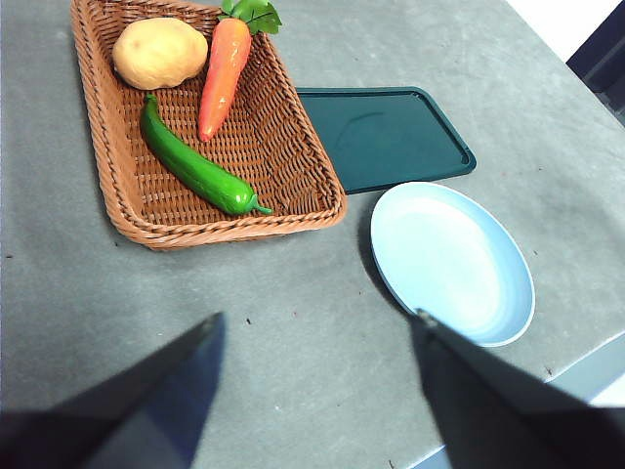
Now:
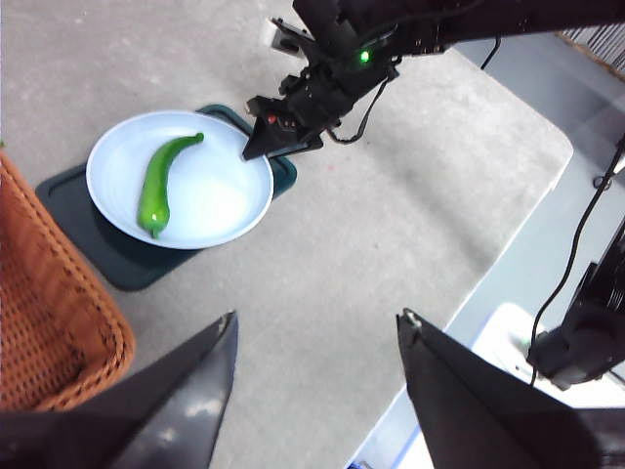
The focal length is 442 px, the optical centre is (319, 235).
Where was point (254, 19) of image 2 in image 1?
[458, 43]
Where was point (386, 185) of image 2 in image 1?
[552, 208]
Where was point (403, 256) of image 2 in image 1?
[561, 272]
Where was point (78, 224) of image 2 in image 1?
hidden
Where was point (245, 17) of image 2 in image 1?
[451, 39]
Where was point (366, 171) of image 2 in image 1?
[535, 190]
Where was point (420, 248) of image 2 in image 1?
[577, 272]
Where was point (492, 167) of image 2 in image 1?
out of view
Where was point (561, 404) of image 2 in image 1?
on the gripper
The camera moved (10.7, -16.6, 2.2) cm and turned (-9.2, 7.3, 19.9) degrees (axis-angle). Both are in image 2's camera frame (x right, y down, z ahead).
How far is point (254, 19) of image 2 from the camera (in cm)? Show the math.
In image 1: (458, 43)
Lens distortion: small
With the camera's turn undone = (458, 43) rotated by (9.2, -7.3, -19.9) degrees = (319, -72)
Shift in y = -72 - 19 = -91 px
Pixels from centre = -72 - 235 = -307 px
Depth = (focal length * move down - pixels from centre * move ahead) / shift = (442 * (-16.6) - (-307) * 2.2) / (-91) = (-7337.2 - (-675.4)) / (-91) = -6661.8 / (-91) = 73.2 cm
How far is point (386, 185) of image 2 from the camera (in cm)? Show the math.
In image 1: (552, 208)
Lens distortion: small
With the camera's turn undone = (552, 208) rotated by (9.2, -7.3, -19.9) degrees = (458, 73)
Shift in y = 73 - 185 = -112 px
Pixels from centre = 73 - 235 = -162 px
Depth = (focal length * move down - pixels from centre * move ahead) / shift = (442 * (-16.6) - (-162) * 2.2) / (-112) = (-7337.2 - (-356.4)) / (-112) = -6980.8 / (-112) = 62.3 cm
